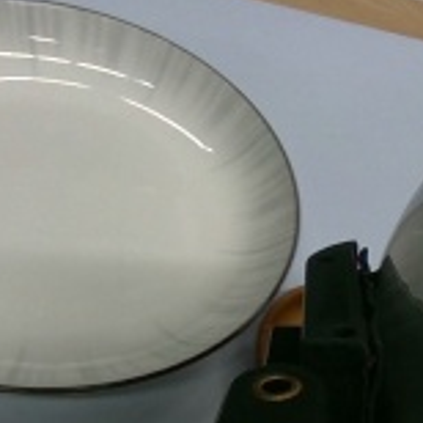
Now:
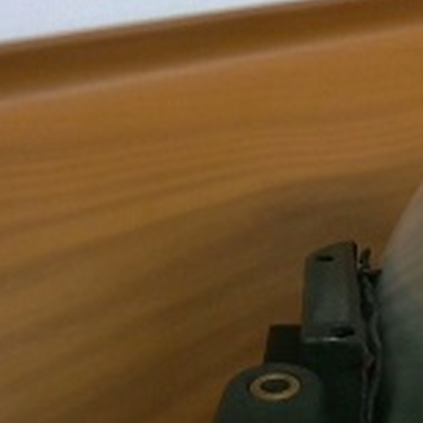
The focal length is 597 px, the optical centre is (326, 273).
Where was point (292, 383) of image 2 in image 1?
on the gripper
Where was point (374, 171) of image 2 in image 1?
out of view
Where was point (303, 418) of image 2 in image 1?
on the gripper
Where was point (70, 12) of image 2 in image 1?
out of view
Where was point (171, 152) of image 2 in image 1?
out of view
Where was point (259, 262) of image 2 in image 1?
out of view
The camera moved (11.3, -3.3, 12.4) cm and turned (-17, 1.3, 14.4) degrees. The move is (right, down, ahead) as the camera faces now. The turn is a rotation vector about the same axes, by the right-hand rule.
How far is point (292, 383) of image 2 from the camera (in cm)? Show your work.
Same point in image 1: it moves with the camera, so can't triangulate
Depth ≈ 7.3 cm
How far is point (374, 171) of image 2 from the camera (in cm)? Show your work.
Same point in image 1: out of view, so can't triangulate
Depth ≈ 17.0 cm
